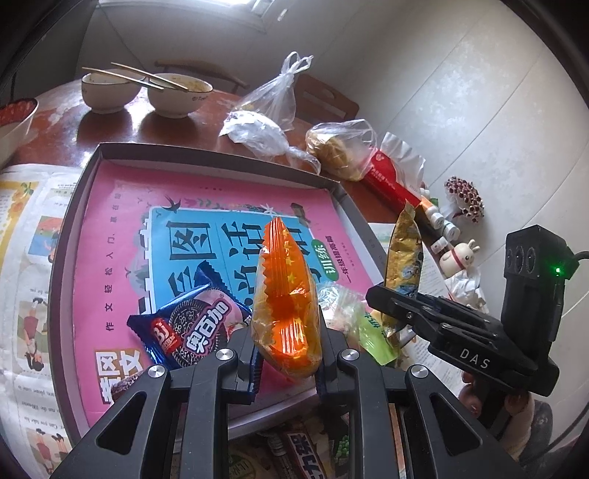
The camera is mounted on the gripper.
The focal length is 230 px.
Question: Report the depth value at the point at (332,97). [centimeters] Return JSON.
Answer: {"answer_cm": 100.3}

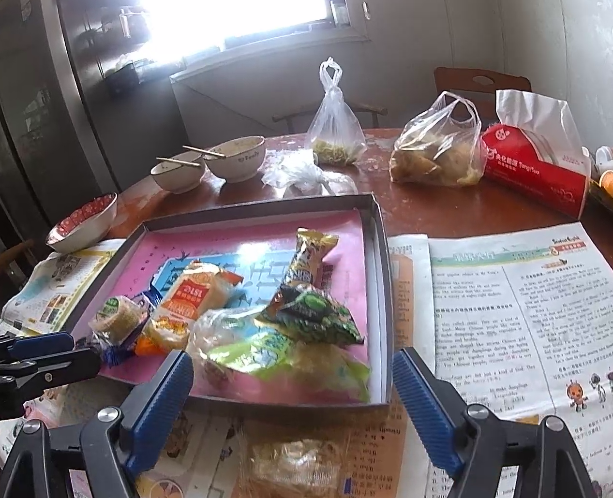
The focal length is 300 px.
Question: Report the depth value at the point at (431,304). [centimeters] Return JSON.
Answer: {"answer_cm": 22.3}

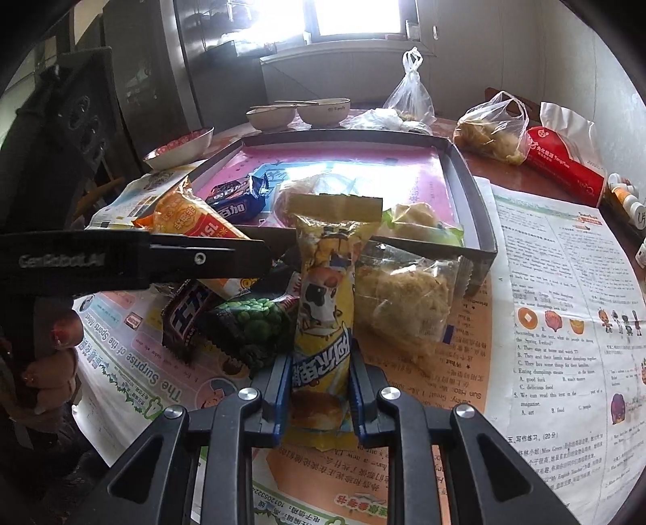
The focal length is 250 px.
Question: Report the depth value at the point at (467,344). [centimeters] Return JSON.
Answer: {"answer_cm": 12.2}

